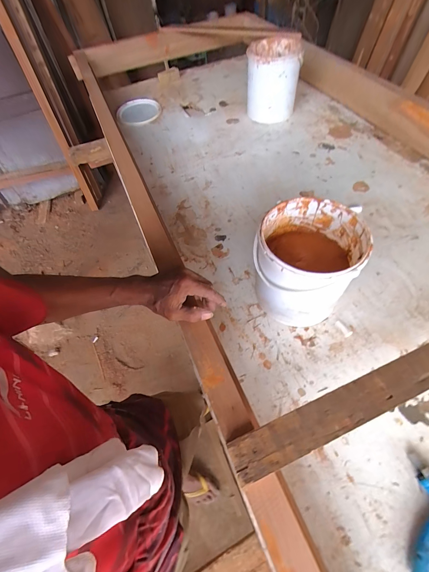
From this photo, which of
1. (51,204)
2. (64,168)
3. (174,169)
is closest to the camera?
(174,169)

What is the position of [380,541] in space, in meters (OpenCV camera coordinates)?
(0.236, 0.365, 0.375)

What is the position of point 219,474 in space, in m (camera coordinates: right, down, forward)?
(0.023, 0.810, 1.130)

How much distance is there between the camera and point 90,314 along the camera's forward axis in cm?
152.3

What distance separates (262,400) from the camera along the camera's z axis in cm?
48.1

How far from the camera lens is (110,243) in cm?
185.6

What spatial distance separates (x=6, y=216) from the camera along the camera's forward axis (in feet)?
6.666

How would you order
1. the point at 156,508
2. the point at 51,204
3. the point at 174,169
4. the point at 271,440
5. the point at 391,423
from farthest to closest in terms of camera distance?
the point at 51,204, the point at 174,169, the point at 391,423, the point at 156,508, the point at 271,440

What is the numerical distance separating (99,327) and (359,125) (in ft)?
5.059

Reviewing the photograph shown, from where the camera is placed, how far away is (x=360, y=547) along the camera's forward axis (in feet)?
1.225

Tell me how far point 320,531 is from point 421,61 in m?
2.292

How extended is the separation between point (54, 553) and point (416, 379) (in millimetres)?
425

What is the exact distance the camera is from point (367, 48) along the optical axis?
74.83 inches

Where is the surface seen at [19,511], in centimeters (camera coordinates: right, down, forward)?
(-9.4, 11.0, 12.7)

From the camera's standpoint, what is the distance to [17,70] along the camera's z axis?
5.226 ft

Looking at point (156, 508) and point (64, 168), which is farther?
point (64, 168)

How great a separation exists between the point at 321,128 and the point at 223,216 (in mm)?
538

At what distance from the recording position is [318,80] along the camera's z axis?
3.387 feet

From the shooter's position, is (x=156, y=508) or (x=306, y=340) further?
(x=306, y=340)

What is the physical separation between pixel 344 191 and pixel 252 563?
0.840 m

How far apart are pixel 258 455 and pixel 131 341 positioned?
1269 mm

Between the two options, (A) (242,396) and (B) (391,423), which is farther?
(B) (391,423)

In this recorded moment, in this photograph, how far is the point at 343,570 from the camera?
36.3 cm
